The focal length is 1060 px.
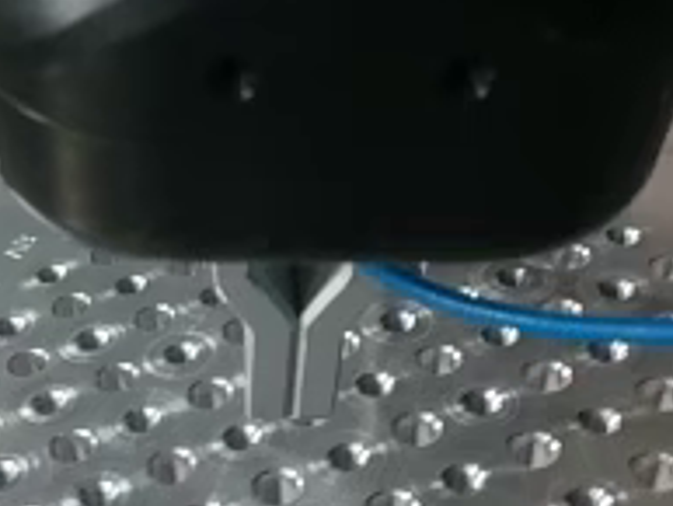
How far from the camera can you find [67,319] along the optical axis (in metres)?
0.222

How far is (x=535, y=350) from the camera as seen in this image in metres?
0.210

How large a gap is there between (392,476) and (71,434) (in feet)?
0.196

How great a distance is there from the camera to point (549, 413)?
0.641ft

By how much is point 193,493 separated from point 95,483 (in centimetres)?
1.8

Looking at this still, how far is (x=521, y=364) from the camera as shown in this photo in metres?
0.207

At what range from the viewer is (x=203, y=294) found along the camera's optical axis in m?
0.229

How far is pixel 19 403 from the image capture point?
200mm

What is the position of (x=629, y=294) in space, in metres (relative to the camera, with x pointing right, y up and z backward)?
(0.060, -0.009, -0.228)

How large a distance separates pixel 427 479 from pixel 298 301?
0.047 metres

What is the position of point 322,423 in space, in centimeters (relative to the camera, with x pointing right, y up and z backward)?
(-0.2, -3.1, -19.4)

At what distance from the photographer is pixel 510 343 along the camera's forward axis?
0.212 m

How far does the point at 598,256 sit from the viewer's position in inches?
9.29

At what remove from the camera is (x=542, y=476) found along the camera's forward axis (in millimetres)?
182

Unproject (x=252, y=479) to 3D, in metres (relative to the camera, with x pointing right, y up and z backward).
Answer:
(-0.014, -0.039, -0.182)

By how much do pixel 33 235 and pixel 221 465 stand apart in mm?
94

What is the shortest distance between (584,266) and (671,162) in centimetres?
5.0
